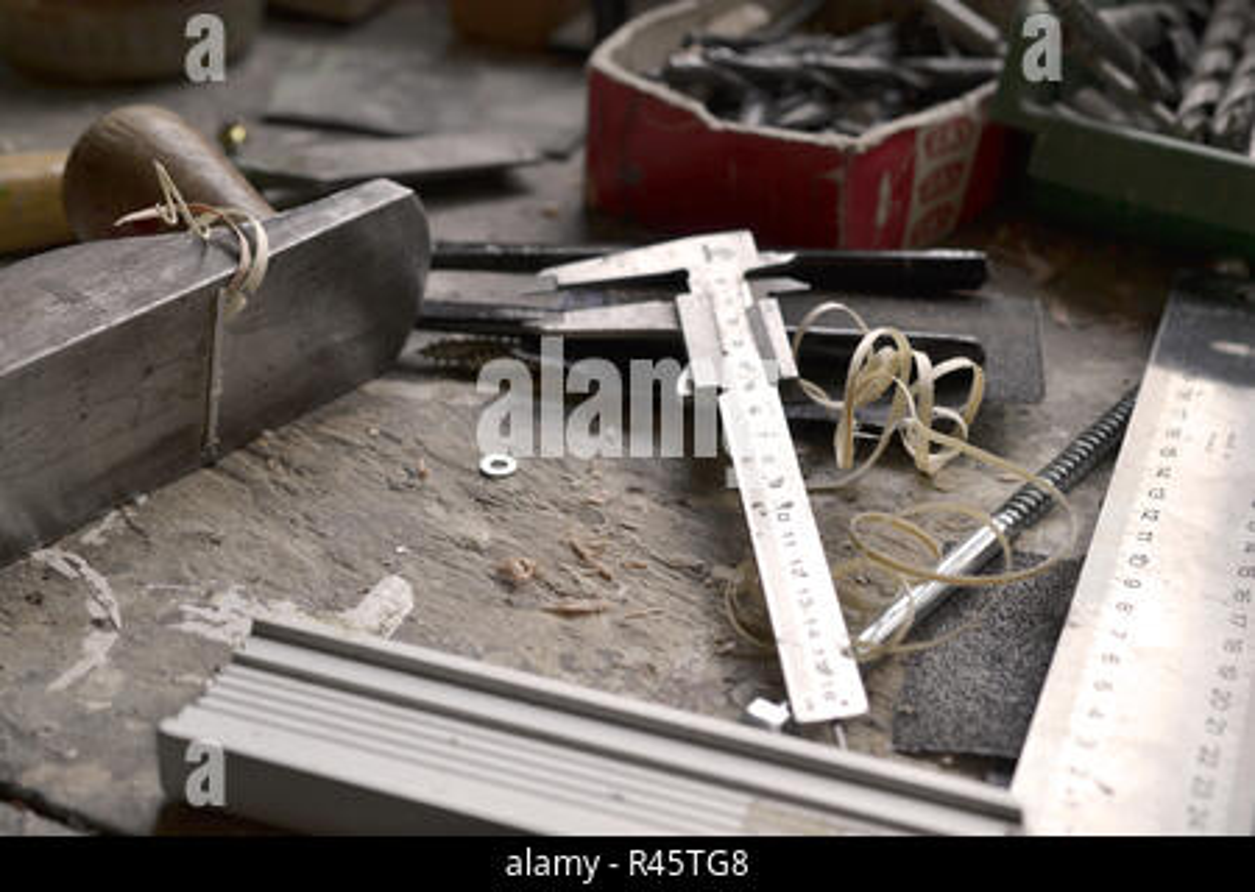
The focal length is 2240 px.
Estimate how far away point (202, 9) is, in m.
1.042
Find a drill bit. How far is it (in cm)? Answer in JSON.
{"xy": [1005, 522], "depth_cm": 73.4}
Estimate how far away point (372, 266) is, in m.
0.779
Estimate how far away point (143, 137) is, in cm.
78.8
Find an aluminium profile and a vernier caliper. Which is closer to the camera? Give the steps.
Aluminium profile: at (520, 756), depth ≈ 62.5 cm
Vernier caliper: at (754, 450), depth ≈ 73.7 cm
Depths: 62.5 < 73.7
Answer: aluminium profile
